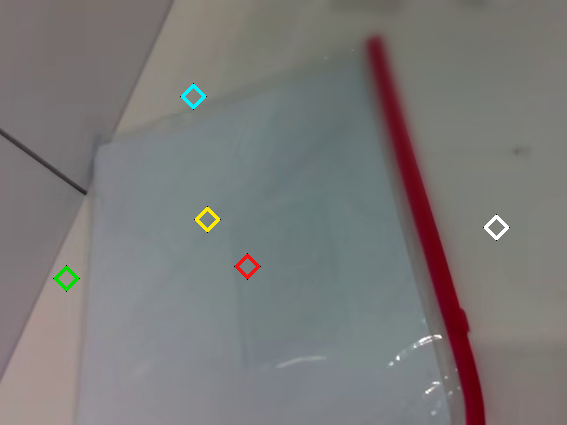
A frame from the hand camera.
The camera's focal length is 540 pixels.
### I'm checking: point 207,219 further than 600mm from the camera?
no

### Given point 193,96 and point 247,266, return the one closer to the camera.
point 247,266

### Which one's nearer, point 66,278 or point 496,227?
point 496,227

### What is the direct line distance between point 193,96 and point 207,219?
113mm

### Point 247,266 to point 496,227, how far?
142mm

